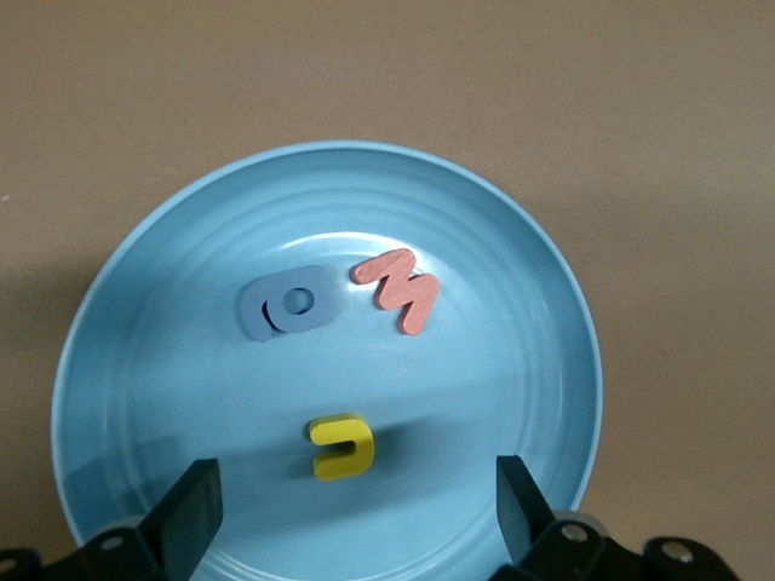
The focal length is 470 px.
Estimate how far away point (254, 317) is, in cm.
17.3
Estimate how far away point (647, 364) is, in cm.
22.1
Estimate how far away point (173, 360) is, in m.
0.169
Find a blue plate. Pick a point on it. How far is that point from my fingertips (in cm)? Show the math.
Where the fingertips would meet: pixel (359, 462), depth ~ 16.4 cm
Blue plate: pixel (159, 364), depth ~ 16.7 cm
Ahead = object depth - fingertip depth = 16.7 - 16.4 = 0.3 cm
Right of the fingertips ~ -7.2 cm
Down from the fingertips ~ -3.4 cm
Straight-line distance = sqrt(ahead**2 + right**2 + down**2) = sqrt(0.3**2 + (-7.2)**2 + (-3.4)**2) = 8.0 cm
